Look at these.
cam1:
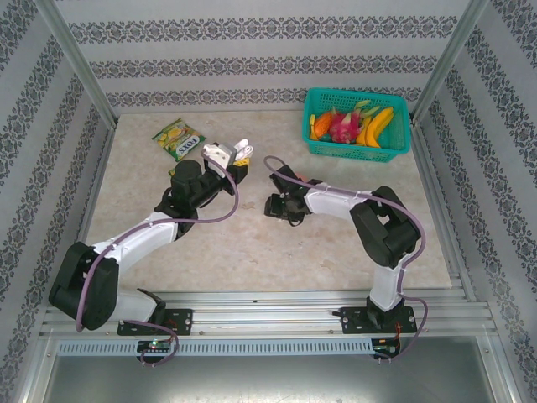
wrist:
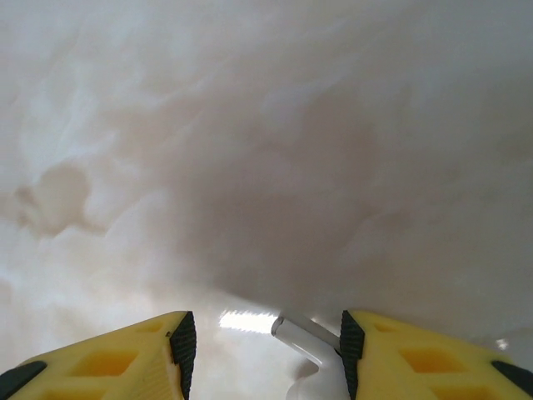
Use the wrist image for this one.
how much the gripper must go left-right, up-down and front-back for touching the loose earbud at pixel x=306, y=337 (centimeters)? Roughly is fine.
Looks like 1 cm right, 1 cm down and 0 cm forward.
